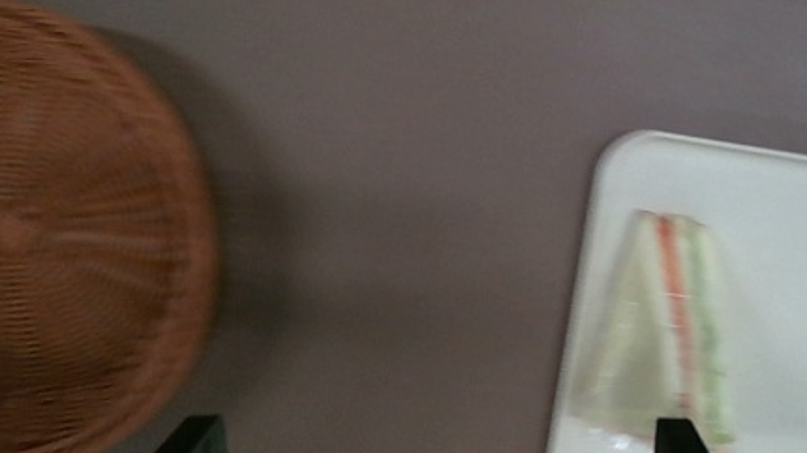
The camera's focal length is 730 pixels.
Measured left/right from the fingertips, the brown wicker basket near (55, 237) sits 10.9 inches left.
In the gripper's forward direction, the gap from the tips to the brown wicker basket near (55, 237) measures 12.2 inches.
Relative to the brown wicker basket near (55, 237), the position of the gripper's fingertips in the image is lower.
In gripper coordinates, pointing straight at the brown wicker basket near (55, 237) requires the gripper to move down.
